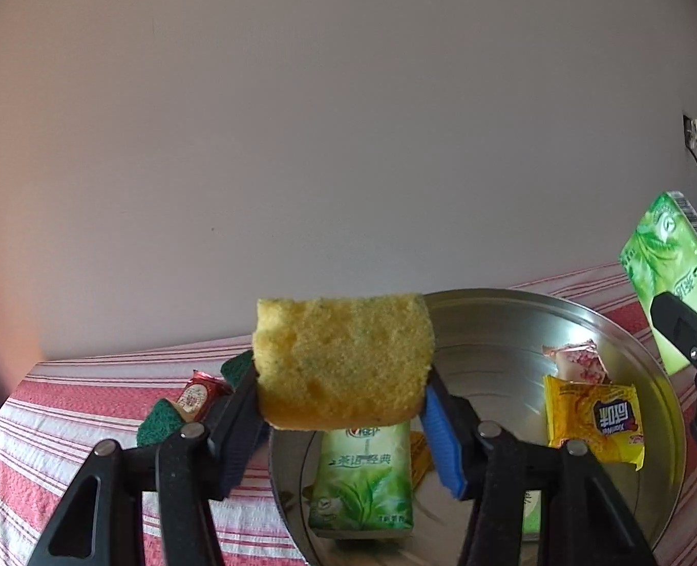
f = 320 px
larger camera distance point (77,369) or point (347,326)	point (77,369)
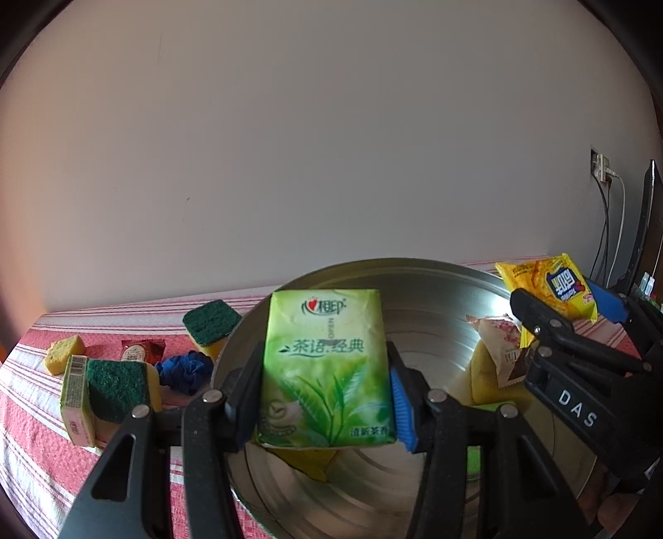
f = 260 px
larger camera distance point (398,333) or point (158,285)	point (158,285)
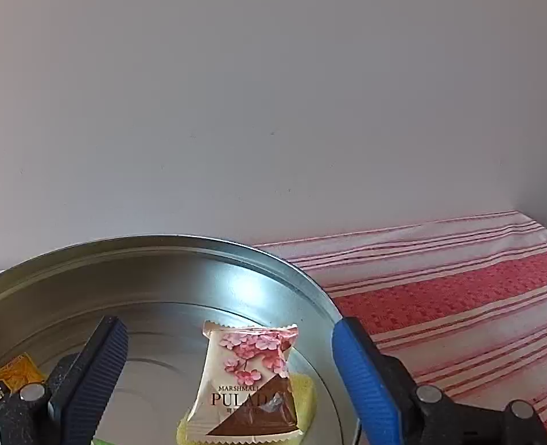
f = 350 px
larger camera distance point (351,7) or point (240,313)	point (351,7)
